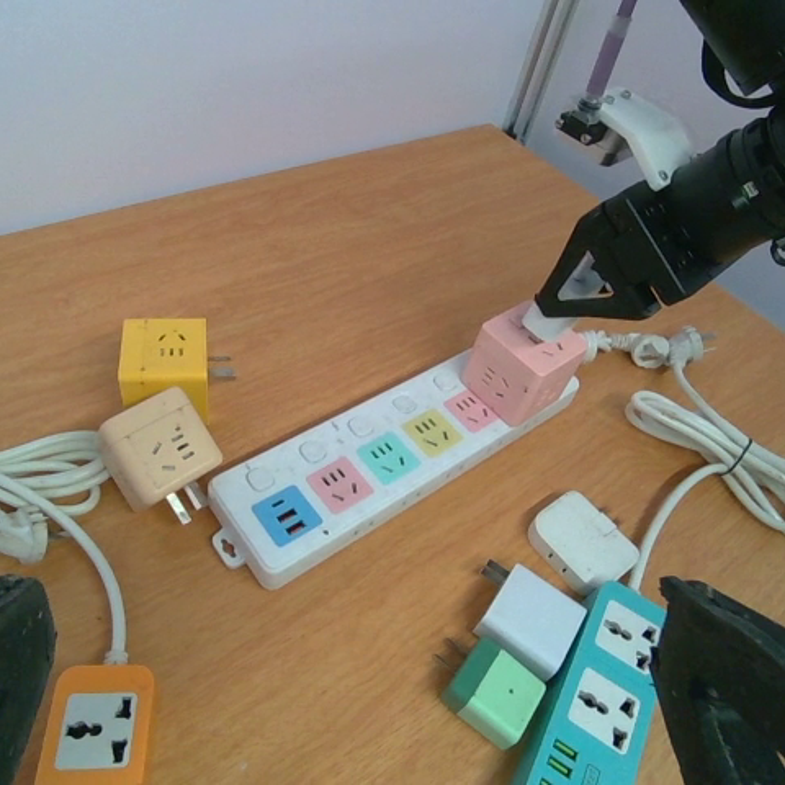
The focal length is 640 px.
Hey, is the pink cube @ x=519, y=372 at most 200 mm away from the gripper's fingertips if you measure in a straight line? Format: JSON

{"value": false}

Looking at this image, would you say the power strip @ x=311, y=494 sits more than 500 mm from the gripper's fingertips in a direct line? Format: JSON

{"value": false}

